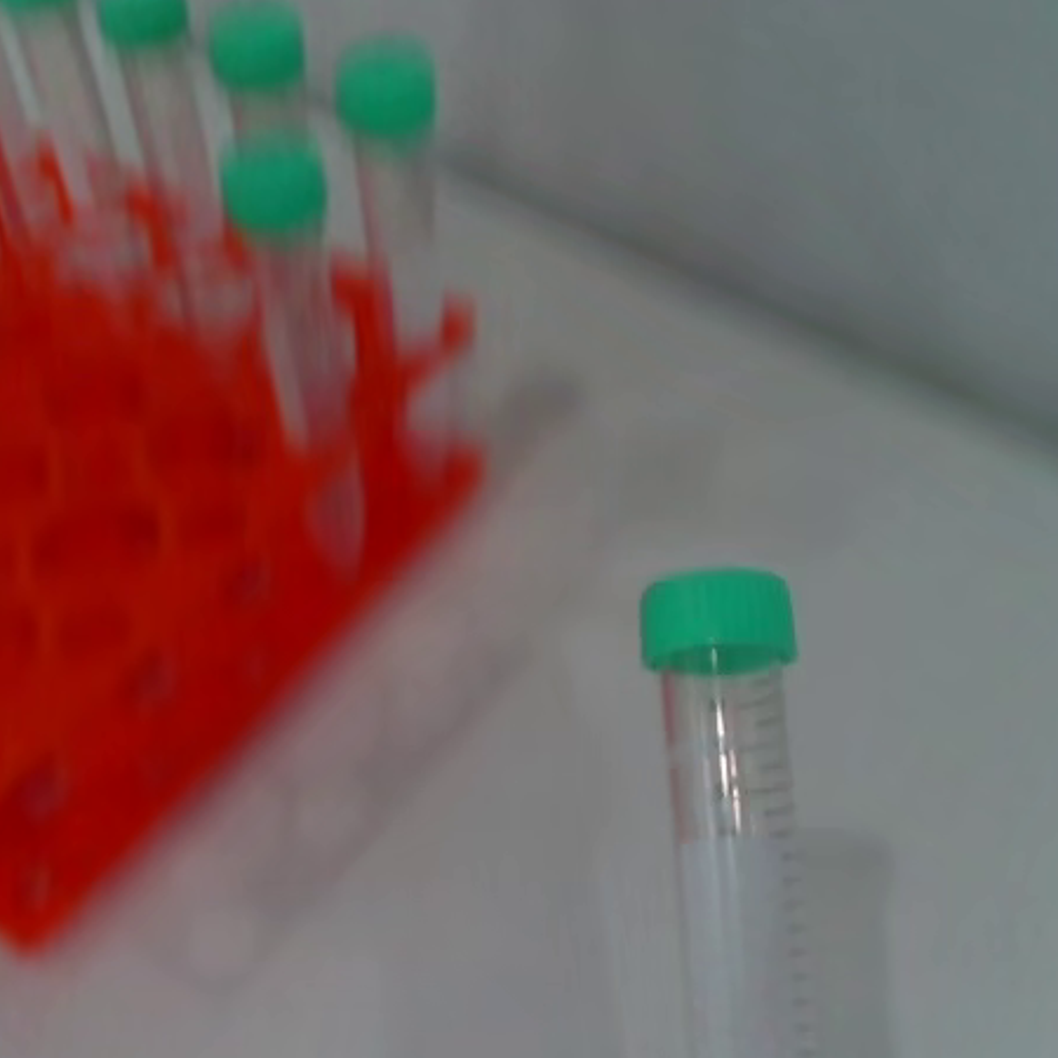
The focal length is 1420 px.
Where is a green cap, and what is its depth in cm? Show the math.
Pixel: (384, 78)
Opposite edges: (337, 90), (436, 90)
Size in the image = 436 - 337 = 99 px
Real size ~ 2.1 cm
Depth = focal length * real size / size in the image = 1420 * 2.1 / 99 = 30.1 cm
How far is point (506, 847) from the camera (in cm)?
31.9
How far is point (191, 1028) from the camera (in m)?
0.301
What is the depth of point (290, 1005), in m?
0.300
